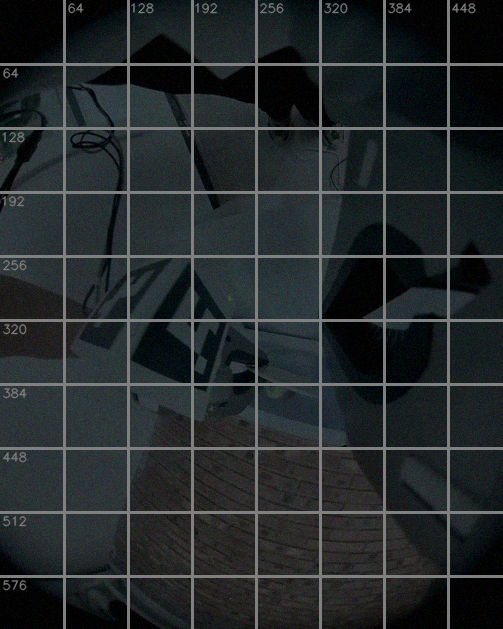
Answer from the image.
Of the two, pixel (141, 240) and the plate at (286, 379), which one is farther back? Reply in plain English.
Pixel (141, 240) is farther.

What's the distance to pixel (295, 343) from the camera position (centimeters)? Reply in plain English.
38.0 centimeters, roughly.

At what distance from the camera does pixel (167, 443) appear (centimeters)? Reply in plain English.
Roughly 51.6 centimeters.

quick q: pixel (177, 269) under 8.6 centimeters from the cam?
yes

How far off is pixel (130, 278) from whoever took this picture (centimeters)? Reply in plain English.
The depth is 6.6 centimeters.

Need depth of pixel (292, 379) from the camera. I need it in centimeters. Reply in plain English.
Estimated at 17.2 centimeters.

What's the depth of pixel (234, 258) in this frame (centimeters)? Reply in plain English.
I'd say 28.0 centimeters.

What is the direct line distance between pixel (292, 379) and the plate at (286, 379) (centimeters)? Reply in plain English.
Somewhere around 1.1 centimeters.

